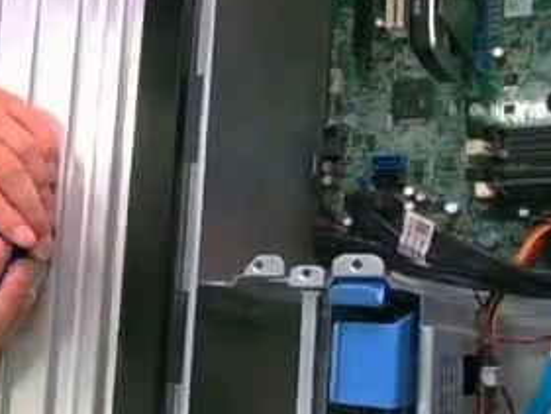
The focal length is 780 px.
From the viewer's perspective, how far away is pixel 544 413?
302 mm

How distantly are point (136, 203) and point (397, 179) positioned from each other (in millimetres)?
163

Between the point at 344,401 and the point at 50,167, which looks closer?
the point at 344,401

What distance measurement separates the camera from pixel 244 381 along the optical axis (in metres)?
0.340

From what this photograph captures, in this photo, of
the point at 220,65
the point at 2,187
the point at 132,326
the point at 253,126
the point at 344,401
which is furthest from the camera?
the point at 2,187

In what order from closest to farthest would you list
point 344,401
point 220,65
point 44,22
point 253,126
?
point 344,401, point 220,65, point 253,126, point 44,22

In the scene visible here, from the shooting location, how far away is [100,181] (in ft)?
1.699

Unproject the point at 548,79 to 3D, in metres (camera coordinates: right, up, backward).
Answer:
(0.131, 0.061, -0.377)

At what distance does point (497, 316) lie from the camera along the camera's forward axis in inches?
13.20

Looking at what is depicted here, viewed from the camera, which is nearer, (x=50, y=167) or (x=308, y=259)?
(x=308, y=259)

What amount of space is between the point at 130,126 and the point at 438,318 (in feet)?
1.000

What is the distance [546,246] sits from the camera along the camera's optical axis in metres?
0.339

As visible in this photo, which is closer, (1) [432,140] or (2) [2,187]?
(1) [432,140]

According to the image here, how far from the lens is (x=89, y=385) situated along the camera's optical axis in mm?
491

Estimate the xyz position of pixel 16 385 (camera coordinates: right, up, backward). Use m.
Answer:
(-0.175, -0.121, -0.521)

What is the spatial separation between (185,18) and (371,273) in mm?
114

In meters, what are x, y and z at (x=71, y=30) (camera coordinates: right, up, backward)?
(-0.143, 0.124, -0.555)

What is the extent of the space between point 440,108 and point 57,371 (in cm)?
29.7

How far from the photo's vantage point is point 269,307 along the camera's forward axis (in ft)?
1.207

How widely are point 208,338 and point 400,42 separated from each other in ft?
0.645

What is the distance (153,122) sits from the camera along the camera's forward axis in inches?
11.03

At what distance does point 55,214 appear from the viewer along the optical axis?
1.736ft

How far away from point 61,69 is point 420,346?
1.275ft
